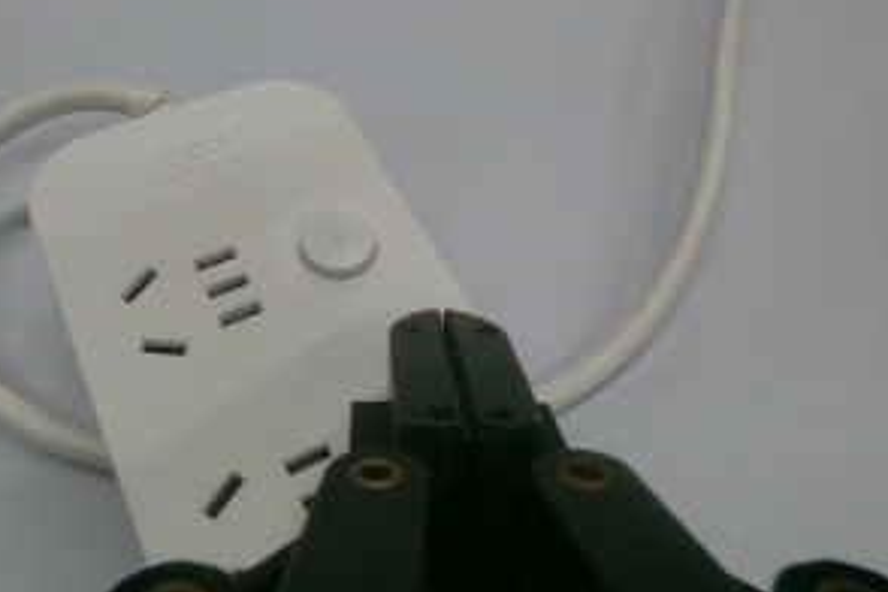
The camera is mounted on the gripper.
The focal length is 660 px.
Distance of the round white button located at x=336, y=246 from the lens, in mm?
122 mm

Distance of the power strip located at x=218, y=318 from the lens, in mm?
117 mm

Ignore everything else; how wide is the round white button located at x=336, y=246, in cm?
1.4 cm

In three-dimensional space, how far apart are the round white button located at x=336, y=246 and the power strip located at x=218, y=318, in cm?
2.5 cm

